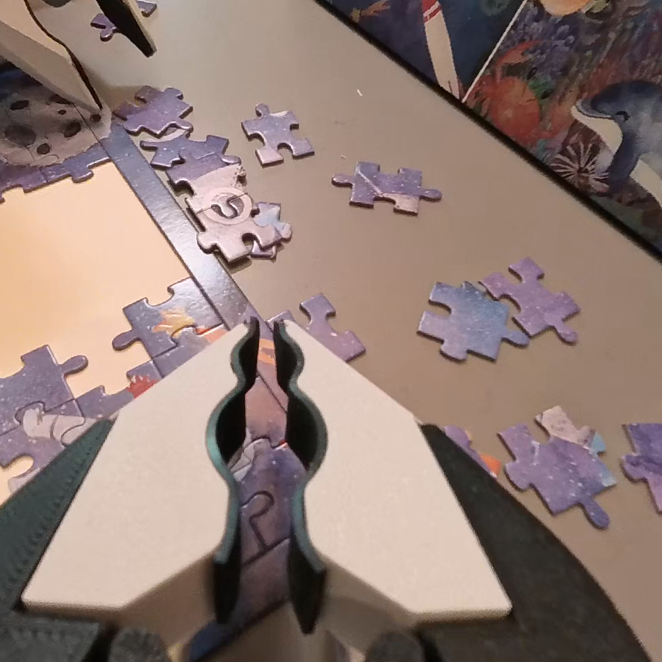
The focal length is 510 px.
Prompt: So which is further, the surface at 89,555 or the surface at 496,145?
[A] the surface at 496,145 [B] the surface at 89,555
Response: A

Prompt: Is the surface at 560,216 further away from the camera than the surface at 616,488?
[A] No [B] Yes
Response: B

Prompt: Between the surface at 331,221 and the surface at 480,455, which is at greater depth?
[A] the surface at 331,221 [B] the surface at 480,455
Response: A

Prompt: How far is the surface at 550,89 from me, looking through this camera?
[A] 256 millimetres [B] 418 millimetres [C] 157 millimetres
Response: A

